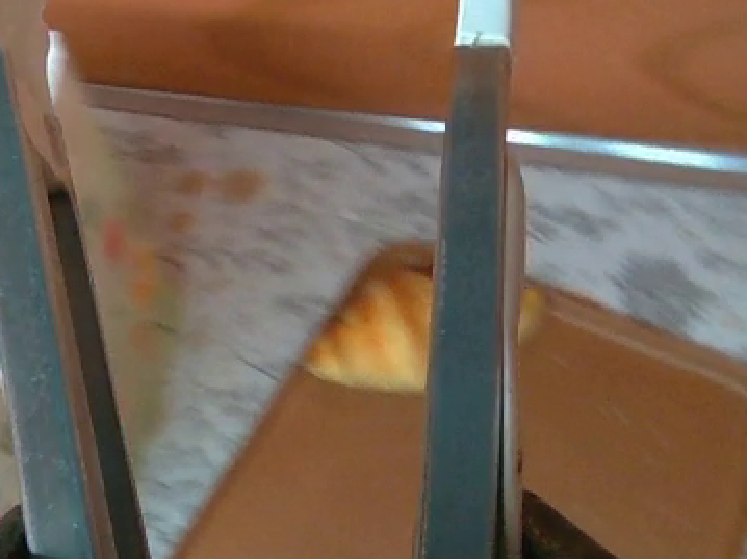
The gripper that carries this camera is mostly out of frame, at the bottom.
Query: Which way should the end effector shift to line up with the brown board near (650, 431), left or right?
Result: right
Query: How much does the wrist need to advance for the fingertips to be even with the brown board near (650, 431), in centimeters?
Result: 30.3 cm
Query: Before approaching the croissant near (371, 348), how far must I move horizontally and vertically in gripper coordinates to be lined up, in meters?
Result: right by 0.066 m, then down by 0.195 m
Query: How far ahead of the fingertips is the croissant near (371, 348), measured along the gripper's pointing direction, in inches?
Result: 13.5 in
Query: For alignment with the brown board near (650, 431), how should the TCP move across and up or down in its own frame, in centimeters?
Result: right by 22.5 cm, then down by 22.6 cm
